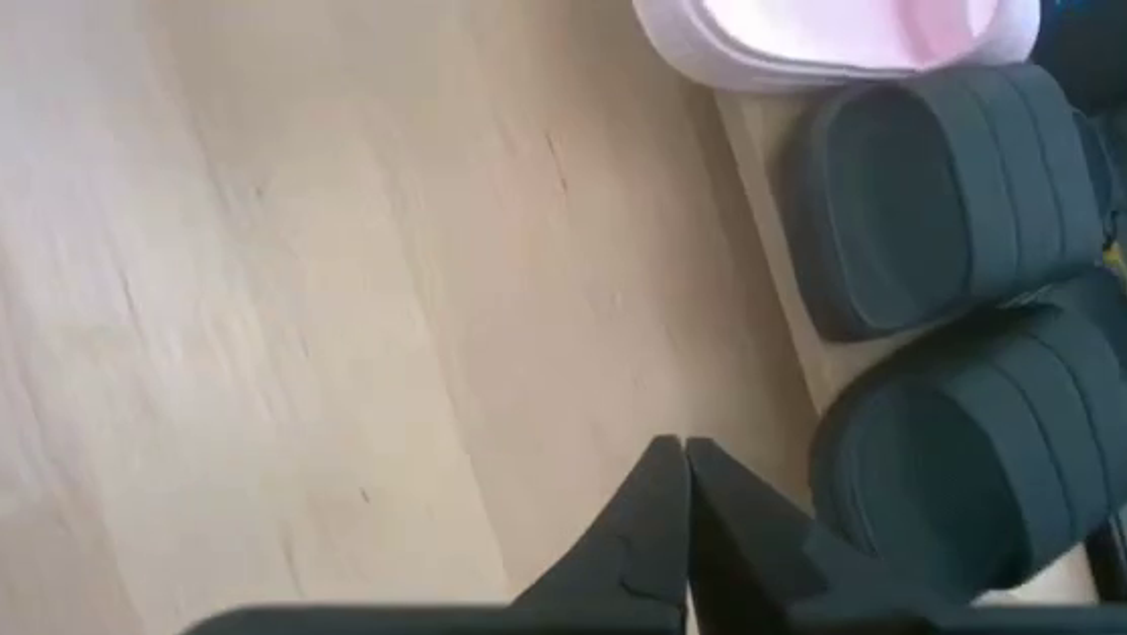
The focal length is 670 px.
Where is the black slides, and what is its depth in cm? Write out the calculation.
Pixel: (957, 305)
Edge pixels: (907, 82), (968, 311)
Apparent size = √((968 - 907)² + (311 - 82)²) = 237 px
True size ≈ 8.7 cm
Depth = focal length × true size / apparent size = 670 × 8.7 / 237 = 24.6 cm
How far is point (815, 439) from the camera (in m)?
0.236
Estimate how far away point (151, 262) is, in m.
0.178
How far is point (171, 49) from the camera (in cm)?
18.6
